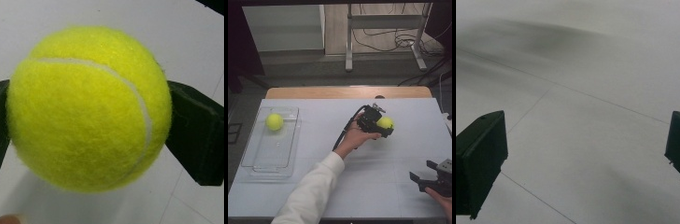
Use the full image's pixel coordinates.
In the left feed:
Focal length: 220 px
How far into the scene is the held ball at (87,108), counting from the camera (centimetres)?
About 7.8 centimetres
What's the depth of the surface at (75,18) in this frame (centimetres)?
About 23.8 centimetres
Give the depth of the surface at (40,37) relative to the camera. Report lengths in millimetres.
About 211 millimetres
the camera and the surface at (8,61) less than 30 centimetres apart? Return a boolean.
True
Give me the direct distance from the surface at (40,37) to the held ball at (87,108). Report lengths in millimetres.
About 162 millimetres
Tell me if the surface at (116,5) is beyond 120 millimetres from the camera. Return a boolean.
True
